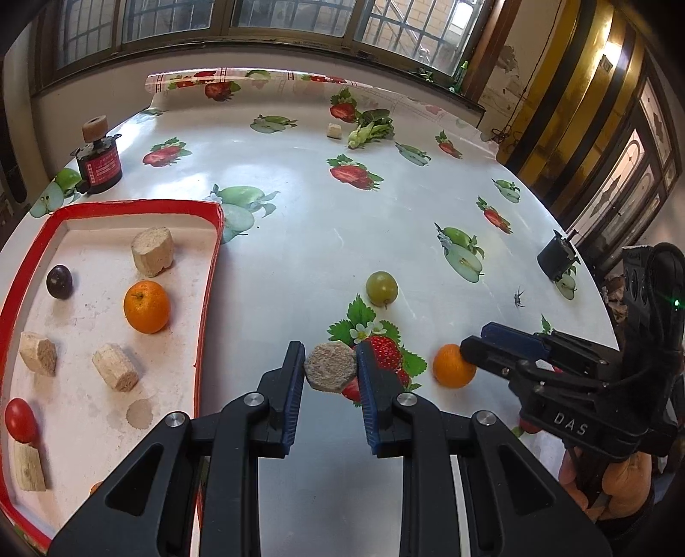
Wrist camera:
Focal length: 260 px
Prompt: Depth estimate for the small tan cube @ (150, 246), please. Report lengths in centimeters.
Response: 16.1 cm

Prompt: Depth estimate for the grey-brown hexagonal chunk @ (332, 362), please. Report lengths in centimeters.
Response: 11.2 cm

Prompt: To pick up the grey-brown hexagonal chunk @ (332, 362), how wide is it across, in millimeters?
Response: 24 mm

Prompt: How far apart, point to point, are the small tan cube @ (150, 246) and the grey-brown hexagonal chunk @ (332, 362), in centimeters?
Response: 15.4 cm

